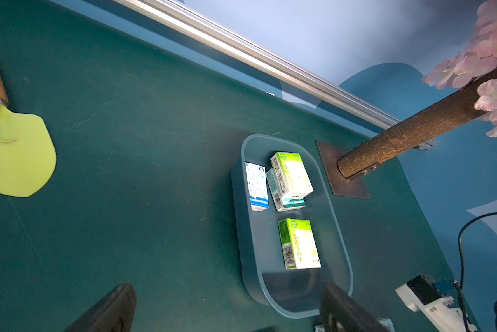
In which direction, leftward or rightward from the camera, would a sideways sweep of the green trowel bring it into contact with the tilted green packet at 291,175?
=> rightward
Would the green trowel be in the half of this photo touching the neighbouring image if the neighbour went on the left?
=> yes
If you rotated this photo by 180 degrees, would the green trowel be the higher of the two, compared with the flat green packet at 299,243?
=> no
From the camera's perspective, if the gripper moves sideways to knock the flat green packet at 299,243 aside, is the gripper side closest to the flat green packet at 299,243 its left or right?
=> right
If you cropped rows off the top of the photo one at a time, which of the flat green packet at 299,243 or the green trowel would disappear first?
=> the green trowel
